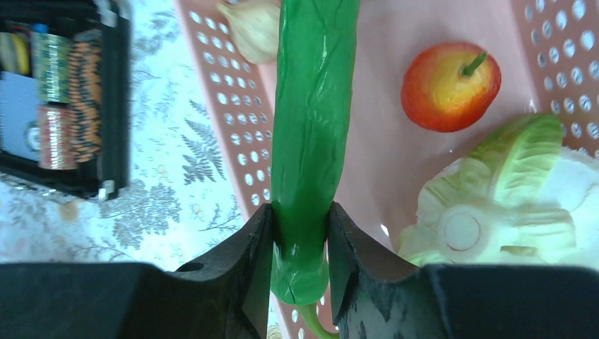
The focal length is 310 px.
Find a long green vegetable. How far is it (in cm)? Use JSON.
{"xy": [317, 33], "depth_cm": 9.9}
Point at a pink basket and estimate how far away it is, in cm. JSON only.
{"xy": [537, 33], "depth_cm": 18.0}
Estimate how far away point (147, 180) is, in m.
0.34
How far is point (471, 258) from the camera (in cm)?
15.9
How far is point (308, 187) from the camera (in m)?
0.12
